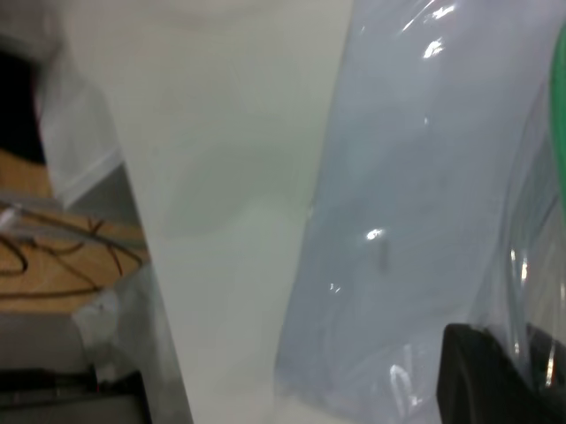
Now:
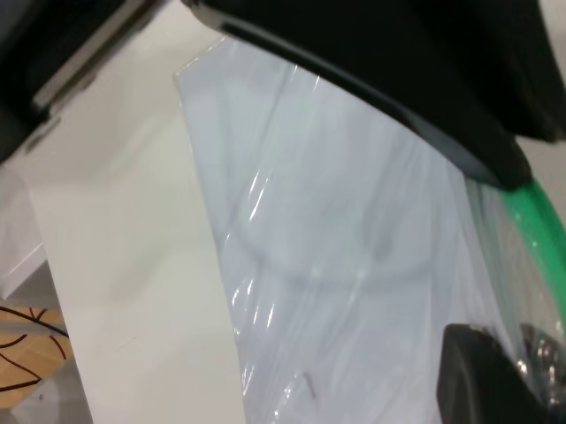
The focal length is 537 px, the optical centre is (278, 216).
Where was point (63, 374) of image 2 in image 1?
[122, 286]
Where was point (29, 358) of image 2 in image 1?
[87, 266]
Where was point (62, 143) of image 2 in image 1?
[141, 46]
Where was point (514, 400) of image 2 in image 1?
on the gripper
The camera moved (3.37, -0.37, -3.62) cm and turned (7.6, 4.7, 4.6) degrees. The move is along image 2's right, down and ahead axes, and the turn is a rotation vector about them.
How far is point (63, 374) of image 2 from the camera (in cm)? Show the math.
In image 1: (122, 286)
Lens distortion: small
Without the rotation = (122, 286) rotated by (-7.6, -4.7, -4.6) degrees = (77, 378)
Parallax in x = 77 - 63 = 14 px
Pixels from centre = 77 - 278 = -201 px
Depth = (focal length · move right - pixels from centre · move ahead) / parallax = (537 · 3.37 - (-201) · (-3.62)) / 14 = (1809.69 - 727.62) / 14 = 1082.07 / 14 = 77.3 cm
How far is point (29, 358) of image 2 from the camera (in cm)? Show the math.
In image 1: (87, 266)
Lens distortion: small
Without the rotation = (87, 266) rotated by (-7.6, -4.7, -4.6) degrees = (38, 360)
Parallax in x = 38 - 29 = 9 px, too small to triangulate
Depth by eye ≈ 151.3 cm
